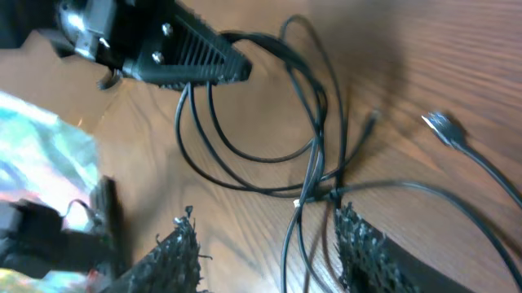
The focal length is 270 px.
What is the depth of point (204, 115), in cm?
46.9
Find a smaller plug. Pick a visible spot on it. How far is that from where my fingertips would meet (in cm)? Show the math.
Where the fingertips would meet: pixel (258, 242), depth ≈ 9.5 cm
Smaller plug: pixel (449, 130), depth ≈ 21.4 cm
Forward = object depth - fingertip depth = 21.4 - 9.5 = 11.9 cm
Right of the fingertips ≈ 15.5 cm
Down from the fingertips ≈ -4.7 cm
Total distance = √(forward² + right² + down²) = √(11.9² + 15.5² + (-4.7)²) = 20.1 cm
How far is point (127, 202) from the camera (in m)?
0.52
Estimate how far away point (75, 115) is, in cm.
85.0
